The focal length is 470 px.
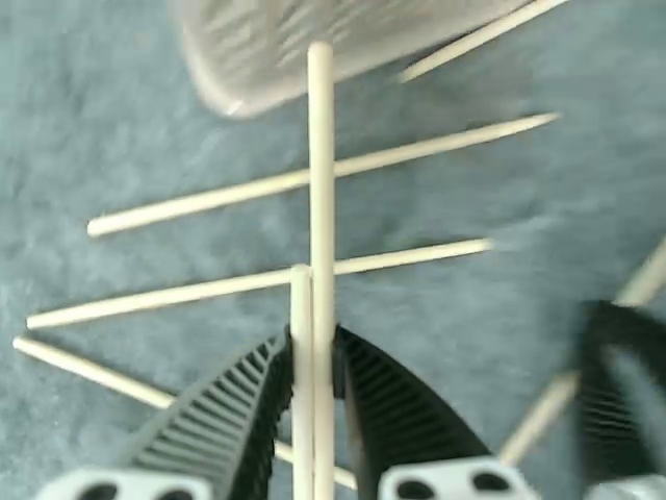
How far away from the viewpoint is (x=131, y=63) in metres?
0.17

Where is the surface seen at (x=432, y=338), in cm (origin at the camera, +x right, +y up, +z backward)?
(4.8, -4.1, -20.9)

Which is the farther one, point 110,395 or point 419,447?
point 110,395

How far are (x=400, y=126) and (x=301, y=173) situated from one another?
0.135 feet

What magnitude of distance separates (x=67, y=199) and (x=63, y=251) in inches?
0.81

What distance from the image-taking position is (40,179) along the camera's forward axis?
0.18m

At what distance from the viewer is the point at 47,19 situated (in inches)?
6.41

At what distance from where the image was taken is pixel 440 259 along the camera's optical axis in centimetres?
19.7

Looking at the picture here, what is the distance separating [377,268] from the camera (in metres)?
0.20

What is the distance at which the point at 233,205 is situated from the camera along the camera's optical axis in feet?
0.60

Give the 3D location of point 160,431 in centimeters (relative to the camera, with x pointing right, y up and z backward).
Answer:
(-2.9, -3.4, -8.6)

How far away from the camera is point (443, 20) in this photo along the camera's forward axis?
0.17 meters

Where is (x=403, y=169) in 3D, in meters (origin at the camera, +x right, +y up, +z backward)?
(0.031, 0.029, -0.184)

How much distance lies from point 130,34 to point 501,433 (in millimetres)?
232

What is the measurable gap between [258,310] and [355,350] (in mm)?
89

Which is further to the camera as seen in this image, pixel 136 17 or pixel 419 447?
pixel 136 17

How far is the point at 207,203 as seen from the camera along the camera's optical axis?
182mm

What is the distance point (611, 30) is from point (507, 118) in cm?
4.7

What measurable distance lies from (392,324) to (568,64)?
0.399 feet

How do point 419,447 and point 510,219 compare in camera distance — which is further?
point 510,219

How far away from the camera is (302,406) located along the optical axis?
0.12 m
